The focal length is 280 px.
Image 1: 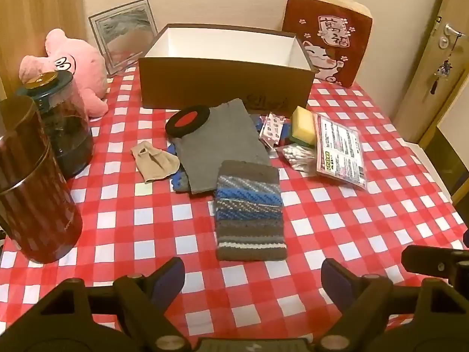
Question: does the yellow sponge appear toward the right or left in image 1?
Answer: right

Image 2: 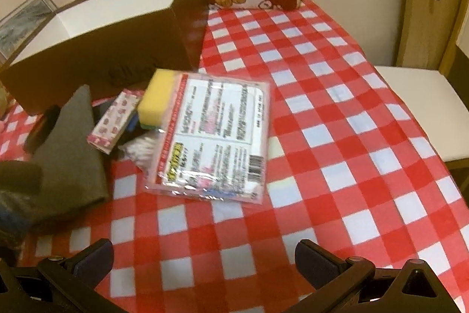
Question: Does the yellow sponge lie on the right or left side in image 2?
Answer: left

